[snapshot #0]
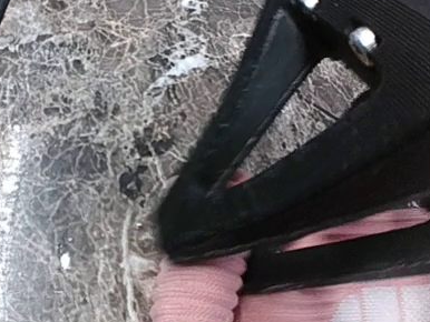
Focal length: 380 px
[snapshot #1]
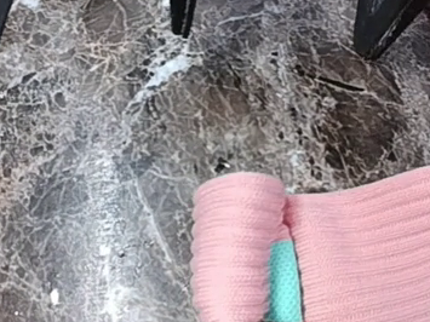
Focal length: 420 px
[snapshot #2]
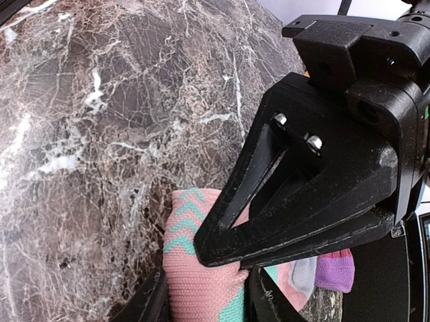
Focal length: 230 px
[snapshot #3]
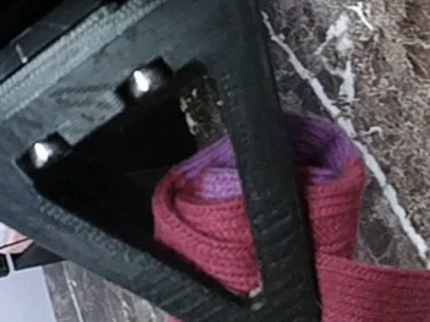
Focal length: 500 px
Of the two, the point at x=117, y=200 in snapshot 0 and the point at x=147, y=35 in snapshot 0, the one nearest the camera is the point at x=117, y=200 in snapshot 0.
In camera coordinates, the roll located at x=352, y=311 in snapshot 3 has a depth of 3.8 in.
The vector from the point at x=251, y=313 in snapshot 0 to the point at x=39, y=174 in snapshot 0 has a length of 3.1 in.
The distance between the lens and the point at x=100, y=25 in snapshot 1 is 6.7 in.
